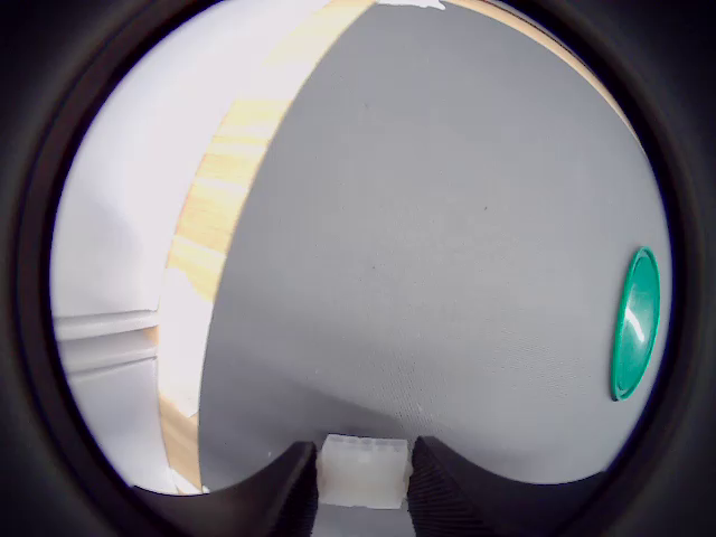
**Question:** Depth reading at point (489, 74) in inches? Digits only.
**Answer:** 3.7

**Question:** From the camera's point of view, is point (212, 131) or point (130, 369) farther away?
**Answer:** point (212, 131)

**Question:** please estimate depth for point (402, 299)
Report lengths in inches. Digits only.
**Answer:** 3.8

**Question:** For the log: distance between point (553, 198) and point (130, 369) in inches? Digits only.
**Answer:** 7.3

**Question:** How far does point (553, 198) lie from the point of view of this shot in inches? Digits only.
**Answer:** 3.6

